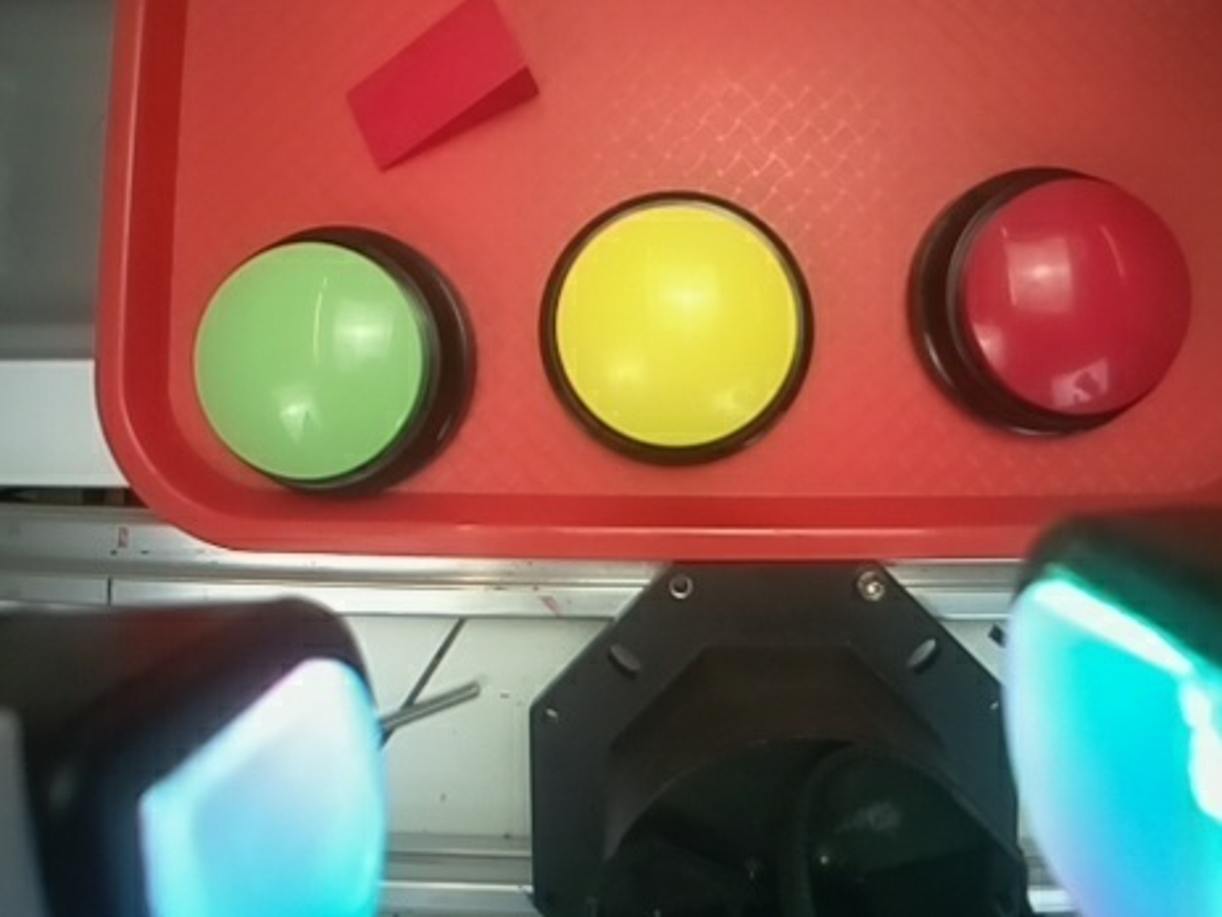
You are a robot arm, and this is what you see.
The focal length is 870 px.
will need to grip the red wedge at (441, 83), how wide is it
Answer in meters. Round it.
around 0.03 m

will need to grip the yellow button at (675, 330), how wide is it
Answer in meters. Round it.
around 0.08 m

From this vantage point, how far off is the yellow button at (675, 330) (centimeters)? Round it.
around 26 cm

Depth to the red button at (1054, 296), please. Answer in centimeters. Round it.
around 26 cm

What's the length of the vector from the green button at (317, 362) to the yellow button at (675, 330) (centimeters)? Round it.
around 11 cm

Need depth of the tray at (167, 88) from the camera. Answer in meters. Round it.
around 0.29 m

